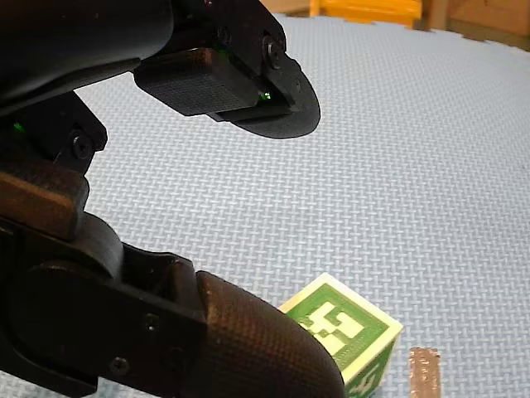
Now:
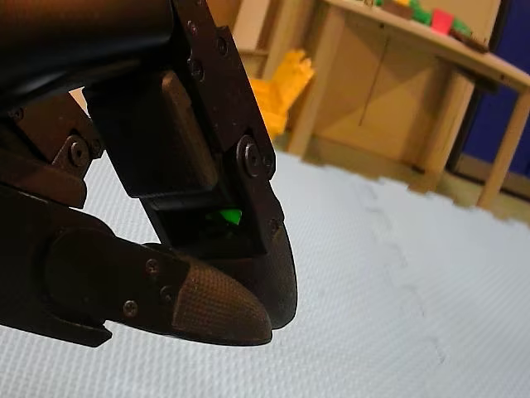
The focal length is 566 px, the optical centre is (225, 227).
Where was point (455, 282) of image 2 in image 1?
out of view
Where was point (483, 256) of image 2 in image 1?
out of view
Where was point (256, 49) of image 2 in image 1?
out of view
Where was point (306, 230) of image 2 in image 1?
[487, 107]
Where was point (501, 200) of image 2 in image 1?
out of view
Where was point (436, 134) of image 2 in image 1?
out of view
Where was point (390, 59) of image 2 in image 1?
out of view
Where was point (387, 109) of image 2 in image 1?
out of view
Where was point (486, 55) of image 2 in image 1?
out of view
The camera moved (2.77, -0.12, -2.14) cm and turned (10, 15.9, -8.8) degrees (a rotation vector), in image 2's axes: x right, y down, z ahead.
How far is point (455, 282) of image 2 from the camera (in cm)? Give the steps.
Match in image 1: out of view, so can't triangulate
Depth ~ 38.9 cm
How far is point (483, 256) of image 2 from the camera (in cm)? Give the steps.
Match in image 1: out of view, so can't triangulate
Depth ~ 44.5 cm
